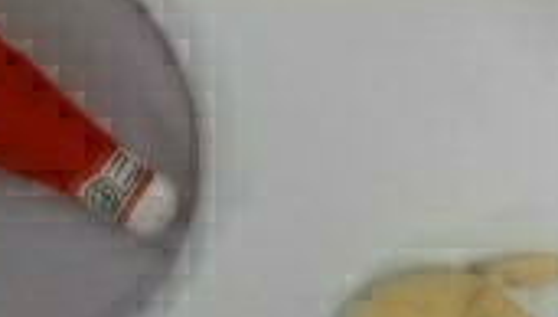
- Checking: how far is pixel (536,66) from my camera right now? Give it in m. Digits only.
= 0.585
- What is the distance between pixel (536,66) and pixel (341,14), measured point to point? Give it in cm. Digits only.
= 11.5
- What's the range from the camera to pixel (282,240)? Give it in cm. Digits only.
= 57.1
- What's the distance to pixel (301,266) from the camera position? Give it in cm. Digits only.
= 57.0
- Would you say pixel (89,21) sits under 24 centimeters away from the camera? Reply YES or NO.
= NO
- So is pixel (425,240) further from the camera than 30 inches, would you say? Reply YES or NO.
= NO
